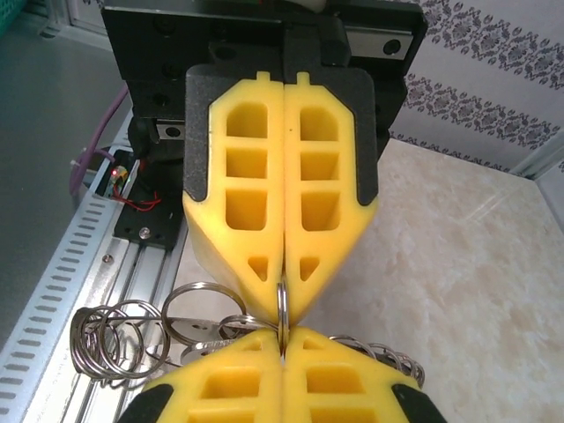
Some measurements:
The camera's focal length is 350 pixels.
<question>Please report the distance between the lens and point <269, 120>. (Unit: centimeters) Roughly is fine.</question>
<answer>Around 9 cm.</answer>
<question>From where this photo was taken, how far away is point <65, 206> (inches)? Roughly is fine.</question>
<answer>Around 16 in.</answer>
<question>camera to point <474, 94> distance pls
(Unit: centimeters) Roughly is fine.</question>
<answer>The camera is 69 cm from point <474, 94>.</answer>
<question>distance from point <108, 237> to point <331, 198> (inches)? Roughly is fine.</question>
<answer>About 15 in, straight-line.</answer>
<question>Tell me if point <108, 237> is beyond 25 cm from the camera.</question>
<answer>yes</answer>
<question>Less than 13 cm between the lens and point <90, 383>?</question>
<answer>no</answer>
